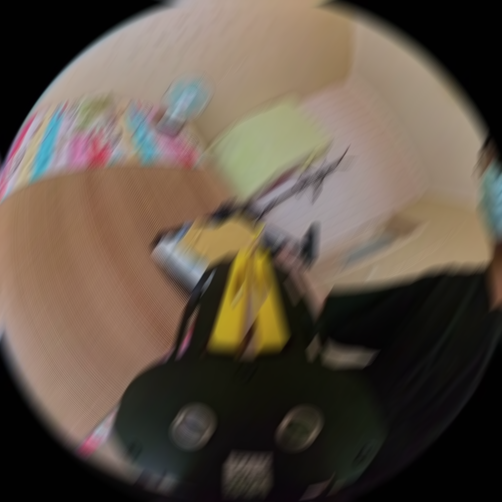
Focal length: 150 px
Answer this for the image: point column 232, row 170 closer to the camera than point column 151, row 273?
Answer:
no
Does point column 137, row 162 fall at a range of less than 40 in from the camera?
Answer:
yes
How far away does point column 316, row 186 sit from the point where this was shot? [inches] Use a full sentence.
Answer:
The camera is separated from point column 316, row 186 by 71.1 in.
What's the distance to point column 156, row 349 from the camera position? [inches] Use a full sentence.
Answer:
The depth of point column 156, row 349 is 12.8 in.
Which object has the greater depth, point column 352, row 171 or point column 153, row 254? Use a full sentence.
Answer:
Depth comparison of point column 352, row 171 and point column 153, row 254: the farther is point column 352, row 171.
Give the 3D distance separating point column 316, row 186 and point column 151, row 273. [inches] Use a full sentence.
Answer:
The distance from point column 316, row 186 to point column 151, row 273 is 83.3 in.
